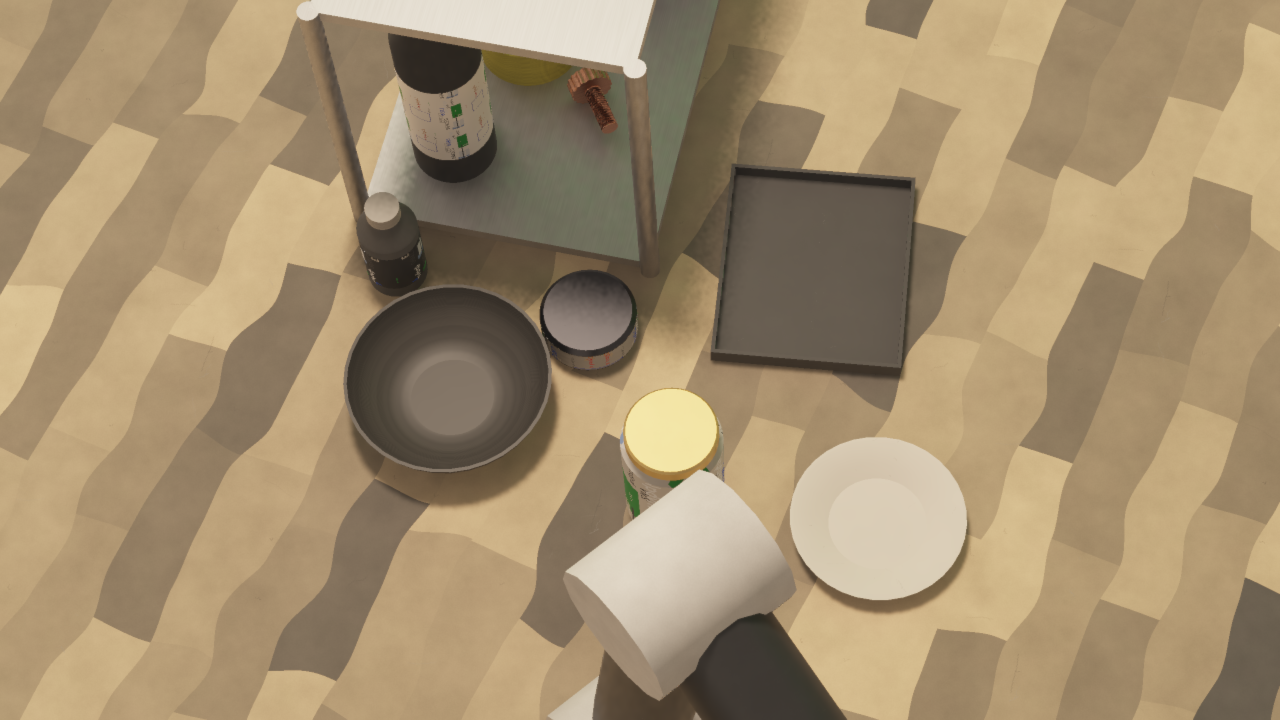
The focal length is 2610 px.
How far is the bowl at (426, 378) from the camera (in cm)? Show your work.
Physical size ≈ 17.8 cm
Edge pixels: (344, 378), (551, 378)
Size in the image = 551 - 344 = 207 px
Depth = focal length · physical size / size in the image = 2610 · 17.8 / 207 = 224.4 cm
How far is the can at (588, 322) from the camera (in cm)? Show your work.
Physical size ≈ 8.9 cm
Edge pixels: (588, 270), (588, 369)
Size in the image = 369 - 270 = 99 px
Depth = focal length · physical size / size in the image = 2610 · 8.9 / 99 = 234.6 cm
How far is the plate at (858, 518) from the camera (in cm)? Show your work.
Physical size ≈ 14.7 cm
Edge pixels: (790, 518), (966, 518)
Size in the image = 966 - 790 = 176 px
Depth = focal length · physical size / size in the image = 2610 · 14.7 / 176 = 218.0 cm
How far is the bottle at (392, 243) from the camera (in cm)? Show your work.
Physical size ≈ 5.2 cm
Edge pixels: (362, 251), (420, 236)
Size in the image = √((420 - 362)² + (251 - 236)²) = 60 px
Depth = focal length · physical size / size in the image = 2610 · 5.2 / 60 = 226.2 cm
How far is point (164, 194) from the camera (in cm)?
237.3
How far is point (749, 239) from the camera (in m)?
2.325
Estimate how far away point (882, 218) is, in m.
2.329
